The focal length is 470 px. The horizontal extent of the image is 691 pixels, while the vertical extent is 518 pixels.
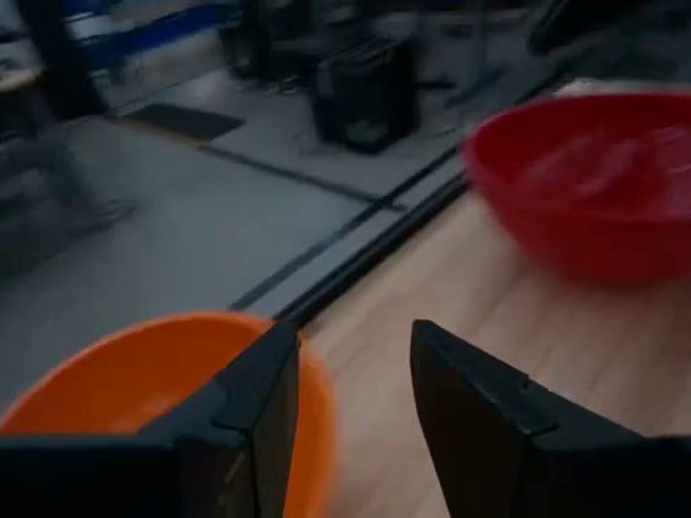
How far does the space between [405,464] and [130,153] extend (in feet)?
12.387

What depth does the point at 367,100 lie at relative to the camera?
2626 millimetres

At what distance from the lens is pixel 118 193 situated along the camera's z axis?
2.969 metres

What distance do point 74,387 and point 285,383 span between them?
0.993 ft

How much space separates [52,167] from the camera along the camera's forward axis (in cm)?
243.9

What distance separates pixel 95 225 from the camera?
2.662 m

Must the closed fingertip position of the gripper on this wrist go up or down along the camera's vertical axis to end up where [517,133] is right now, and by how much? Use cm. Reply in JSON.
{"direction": "up", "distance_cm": 14.9}

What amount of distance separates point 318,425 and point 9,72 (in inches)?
103.88

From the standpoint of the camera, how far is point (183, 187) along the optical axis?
9.417 feet

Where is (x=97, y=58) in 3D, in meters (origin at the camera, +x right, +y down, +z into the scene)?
(-2.159, -1.744, 3.925)

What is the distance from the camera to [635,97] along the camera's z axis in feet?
1.561

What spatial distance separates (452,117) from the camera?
3.027 m

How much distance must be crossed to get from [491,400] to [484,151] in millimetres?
429

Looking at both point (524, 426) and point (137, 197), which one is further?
point (137, 197)

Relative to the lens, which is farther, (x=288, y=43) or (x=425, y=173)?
(x=288, y=43)

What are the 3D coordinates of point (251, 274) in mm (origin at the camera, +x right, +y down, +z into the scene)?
(-417, 67, 2031)

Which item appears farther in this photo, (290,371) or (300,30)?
(300,30)

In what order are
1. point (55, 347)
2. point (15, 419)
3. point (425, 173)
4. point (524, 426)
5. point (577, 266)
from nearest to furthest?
1. point (524, 426)
2. point (15, 419)
3. point (577, 266)
4. point (55, 347)
5. point (425, 173)

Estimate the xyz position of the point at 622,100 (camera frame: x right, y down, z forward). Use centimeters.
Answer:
(27.7, -16.0, 48.1)

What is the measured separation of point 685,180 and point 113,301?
2098 mm

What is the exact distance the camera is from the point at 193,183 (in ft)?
9.535

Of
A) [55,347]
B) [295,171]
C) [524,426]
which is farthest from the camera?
[295,171]

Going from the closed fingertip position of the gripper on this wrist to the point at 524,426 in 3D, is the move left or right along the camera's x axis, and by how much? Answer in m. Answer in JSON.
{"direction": "right", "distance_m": 0.019}

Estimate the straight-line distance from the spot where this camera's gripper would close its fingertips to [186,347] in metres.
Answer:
0.264

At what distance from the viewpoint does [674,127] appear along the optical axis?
465 mm

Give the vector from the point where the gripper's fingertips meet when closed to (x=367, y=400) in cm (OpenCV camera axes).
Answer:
(1.3, 9.3, 26.1)

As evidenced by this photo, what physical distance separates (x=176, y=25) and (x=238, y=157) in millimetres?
2219
